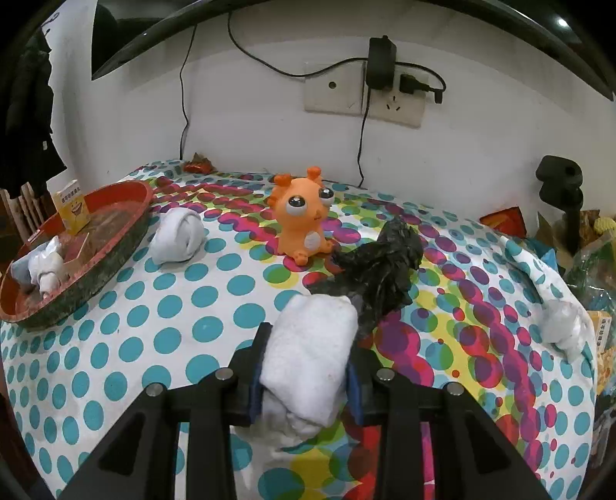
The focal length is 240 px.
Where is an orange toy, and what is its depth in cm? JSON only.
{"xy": [300, 204], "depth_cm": 18.1}
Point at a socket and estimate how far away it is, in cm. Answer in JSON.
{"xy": [337, 90], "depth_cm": 26.1}
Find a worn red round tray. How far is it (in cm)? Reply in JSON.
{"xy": [118, 207], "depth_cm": 32.4}
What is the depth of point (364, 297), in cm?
15.3
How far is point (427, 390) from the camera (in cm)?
6.7
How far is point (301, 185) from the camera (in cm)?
18.9
